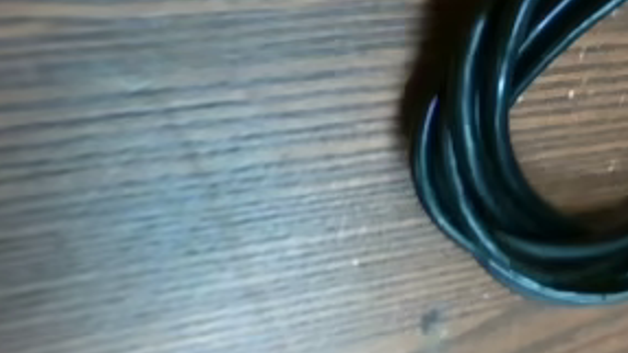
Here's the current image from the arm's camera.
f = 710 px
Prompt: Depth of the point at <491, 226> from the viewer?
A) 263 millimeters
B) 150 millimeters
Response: B) 150 millimeters

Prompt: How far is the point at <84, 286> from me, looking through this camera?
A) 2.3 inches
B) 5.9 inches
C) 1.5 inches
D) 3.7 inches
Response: B) 5.9 inches

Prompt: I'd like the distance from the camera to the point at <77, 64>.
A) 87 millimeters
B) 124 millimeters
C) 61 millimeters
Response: B) 124 millimeters

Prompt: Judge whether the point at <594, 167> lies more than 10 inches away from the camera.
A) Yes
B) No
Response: B) No

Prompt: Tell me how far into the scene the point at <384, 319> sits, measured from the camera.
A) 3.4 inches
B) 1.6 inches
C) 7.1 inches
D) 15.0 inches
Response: C) 7.1 inches

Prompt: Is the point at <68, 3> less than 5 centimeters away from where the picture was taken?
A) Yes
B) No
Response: B) No

